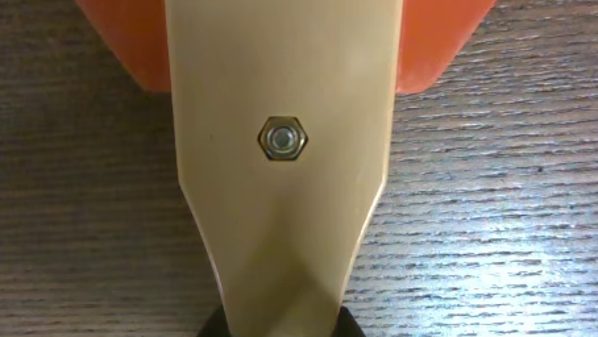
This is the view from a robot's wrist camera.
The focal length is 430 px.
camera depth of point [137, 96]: 8.1 cm
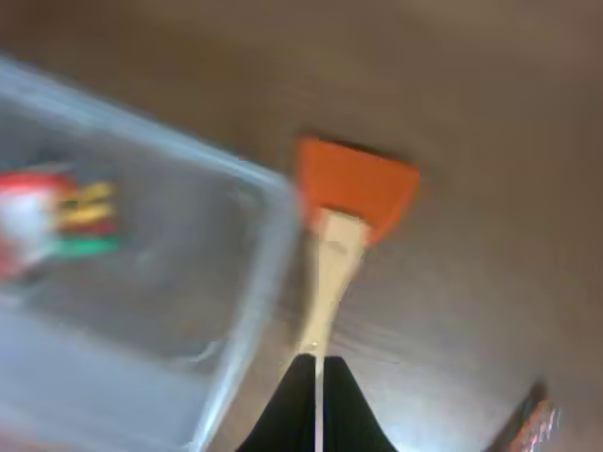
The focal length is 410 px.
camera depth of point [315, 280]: 31.8 cm
